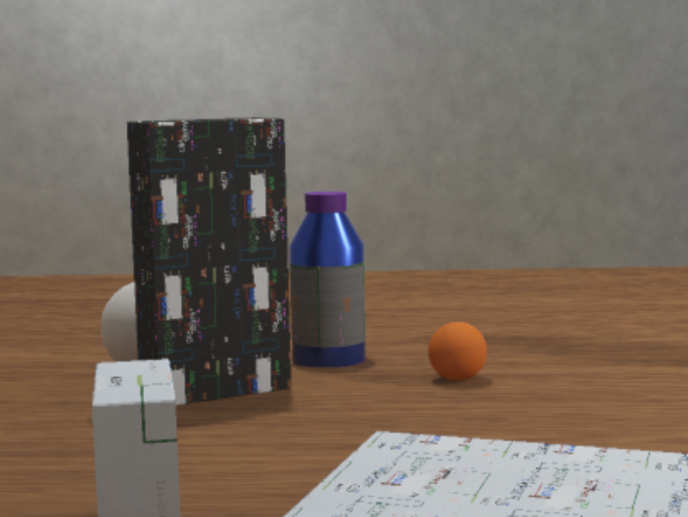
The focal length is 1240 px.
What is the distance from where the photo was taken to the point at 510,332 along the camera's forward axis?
0.996 meters

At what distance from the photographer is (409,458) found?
0.667 metres

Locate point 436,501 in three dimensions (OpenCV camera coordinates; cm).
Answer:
(4.5, 11.7, 59.7)

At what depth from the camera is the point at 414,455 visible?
2.207ft

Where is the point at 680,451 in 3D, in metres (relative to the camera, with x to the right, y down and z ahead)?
(0.183, 0.105, 0.669)

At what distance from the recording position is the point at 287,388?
2.708ft

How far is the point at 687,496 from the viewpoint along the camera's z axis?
0.597m

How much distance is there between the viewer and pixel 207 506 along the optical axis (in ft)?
1.962

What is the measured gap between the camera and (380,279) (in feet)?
4.182

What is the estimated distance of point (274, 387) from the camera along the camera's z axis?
0.820 metres

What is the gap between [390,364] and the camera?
2.929 ft
